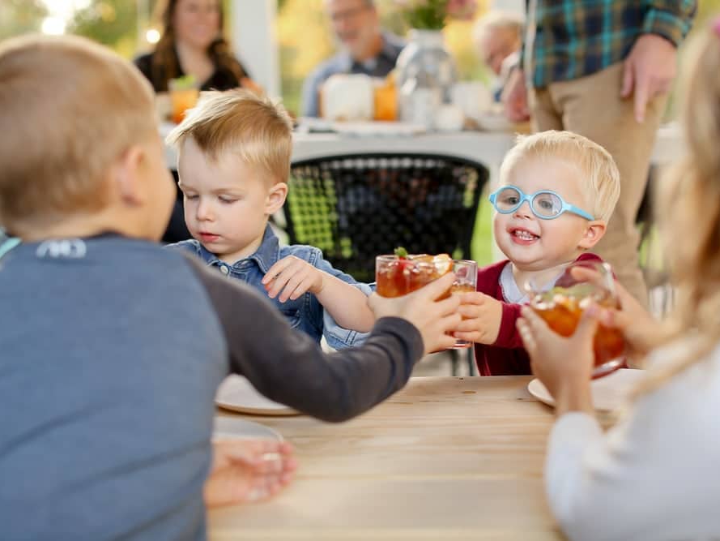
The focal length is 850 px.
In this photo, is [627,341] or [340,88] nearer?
[627,341]

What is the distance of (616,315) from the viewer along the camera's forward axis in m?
1.12

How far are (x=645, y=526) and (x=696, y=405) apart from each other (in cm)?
14

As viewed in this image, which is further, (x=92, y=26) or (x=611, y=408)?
(x=92, y=26)

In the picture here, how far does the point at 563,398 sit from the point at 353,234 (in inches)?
70.8

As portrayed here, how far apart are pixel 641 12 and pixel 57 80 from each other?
2.12 meters

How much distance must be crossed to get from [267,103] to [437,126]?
1.49 m

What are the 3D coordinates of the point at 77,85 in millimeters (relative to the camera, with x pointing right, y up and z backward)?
(-292, 191, -877)

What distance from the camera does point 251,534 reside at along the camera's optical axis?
0.93 metres

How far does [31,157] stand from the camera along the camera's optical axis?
87cm

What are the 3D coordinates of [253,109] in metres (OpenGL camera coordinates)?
(-0.23, 0.35, -1.84)

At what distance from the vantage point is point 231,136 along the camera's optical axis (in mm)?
1778

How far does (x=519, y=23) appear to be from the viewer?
193 inches

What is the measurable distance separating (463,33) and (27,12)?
4.02 m

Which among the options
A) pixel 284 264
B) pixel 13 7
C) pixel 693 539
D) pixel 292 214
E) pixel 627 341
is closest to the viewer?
pixel 693 539

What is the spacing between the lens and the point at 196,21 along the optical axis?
464 centimetres

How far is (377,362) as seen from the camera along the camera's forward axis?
1.04 meters

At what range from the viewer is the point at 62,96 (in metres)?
0.87

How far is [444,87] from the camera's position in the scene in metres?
3.63

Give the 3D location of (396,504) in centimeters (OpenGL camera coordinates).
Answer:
(4, -27, -98)

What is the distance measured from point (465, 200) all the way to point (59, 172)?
205cm

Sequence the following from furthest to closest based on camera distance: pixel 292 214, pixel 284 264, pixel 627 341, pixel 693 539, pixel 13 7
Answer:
pixel 13 7 → pixel 292 214 → pixel 284 264 → pixel 627 341 → pixel 693 539
